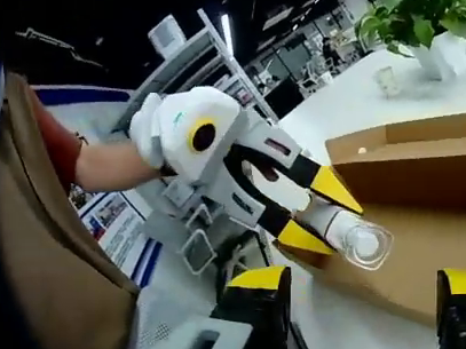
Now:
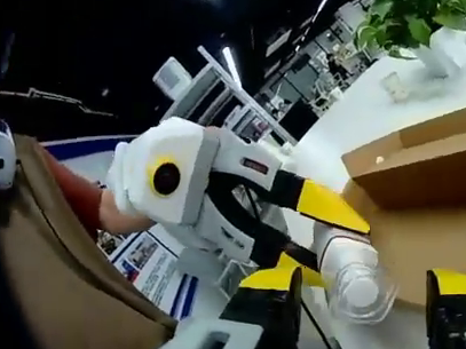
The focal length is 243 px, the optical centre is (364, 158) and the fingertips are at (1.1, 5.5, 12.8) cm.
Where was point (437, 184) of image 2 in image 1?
[419, 185]
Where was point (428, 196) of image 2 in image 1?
[408, 194]
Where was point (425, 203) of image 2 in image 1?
[403, 200]
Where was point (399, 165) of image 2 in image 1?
[382, 159]
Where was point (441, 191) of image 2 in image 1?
[421, 192]
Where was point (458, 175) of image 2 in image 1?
[441, 179]
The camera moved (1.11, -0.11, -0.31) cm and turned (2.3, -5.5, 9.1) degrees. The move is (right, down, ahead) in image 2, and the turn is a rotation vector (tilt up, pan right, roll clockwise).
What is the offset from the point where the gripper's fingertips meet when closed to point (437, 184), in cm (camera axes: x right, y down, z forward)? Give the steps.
Same point in image 1: (419, 185)
Lens distortion: too large to triangulate
Depth ≈ 29.4 cm
Right of the camera ≈ 9.3 cm
Down from the camera ≈ 3.3 cm
Offset = (right, down, depth) − fingertips = (9.3, 3.3, 29.4) − (1.1, 5.5, 12.8) = (8.2, -2.2, 16.6) cm
Between the fingers? no
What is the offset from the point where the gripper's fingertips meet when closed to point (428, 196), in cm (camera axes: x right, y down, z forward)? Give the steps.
Same point in image 1: (408, 194)
Lens distortion: too large to triangulate
Depth ≈ 32.0 cm
Right of the camera ≈ 8.8 cm
Down from the camera ≈ 5.1 cm
Offset = (right, down, depth) − fingertips = (8.8, 5.1, 32.0) − (1.1, 5.5, 12.8) = (7.7, -0.4, 19.2) cm
Between the fingers? no
